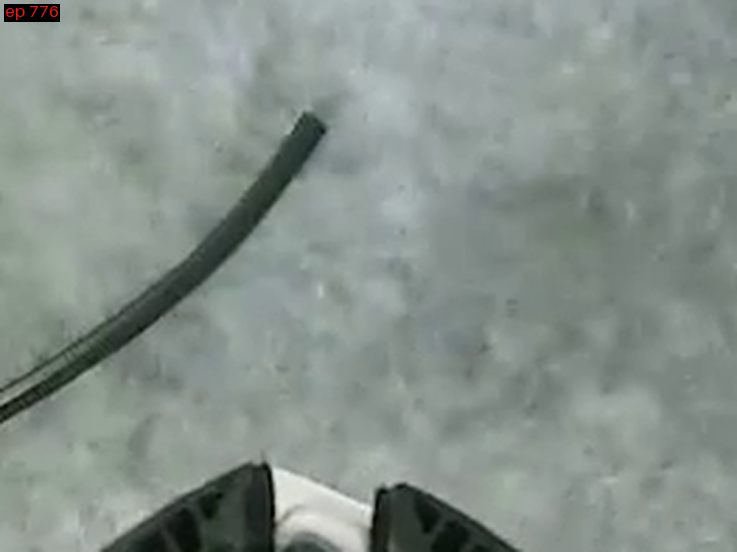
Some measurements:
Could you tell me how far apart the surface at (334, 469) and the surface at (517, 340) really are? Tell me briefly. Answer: roughly 0.03 m
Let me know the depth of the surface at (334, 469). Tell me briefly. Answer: 0.18 m or so.
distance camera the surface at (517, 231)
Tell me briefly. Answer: About 0.18 m from the camera.
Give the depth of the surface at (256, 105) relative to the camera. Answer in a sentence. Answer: It's roughly 0.18 m from the lens.
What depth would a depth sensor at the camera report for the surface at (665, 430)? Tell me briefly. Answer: Depth: 0.18 m.
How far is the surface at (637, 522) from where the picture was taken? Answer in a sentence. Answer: The surface at (637, 522) sits about 0.18 m away.
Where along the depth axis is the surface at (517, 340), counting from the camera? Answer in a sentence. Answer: That's 0.18 m.
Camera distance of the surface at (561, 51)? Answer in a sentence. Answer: That's 0.18 m.
